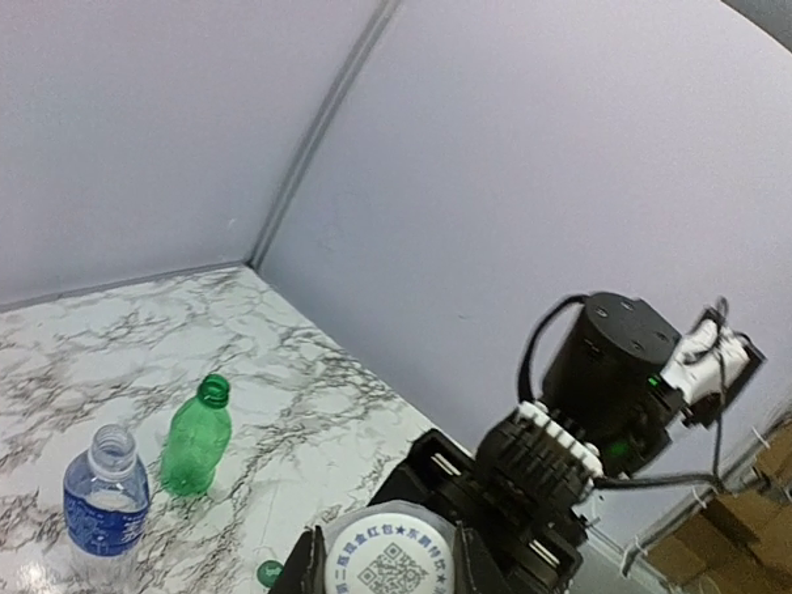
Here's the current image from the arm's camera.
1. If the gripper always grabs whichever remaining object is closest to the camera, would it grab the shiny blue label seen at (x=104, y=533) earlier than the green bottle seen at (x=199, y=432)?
Yes
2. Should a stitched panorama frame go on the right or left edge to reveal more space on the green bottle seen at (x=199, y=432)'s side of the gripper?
Left
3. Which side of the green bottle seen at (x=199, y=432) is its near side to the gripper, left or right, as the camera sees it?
Right
